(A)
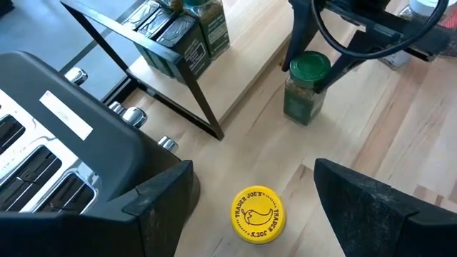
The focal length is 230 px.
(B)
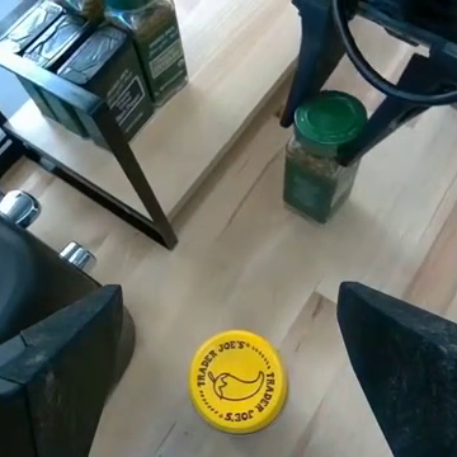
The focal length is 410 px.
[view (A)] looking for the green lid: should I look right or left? Right
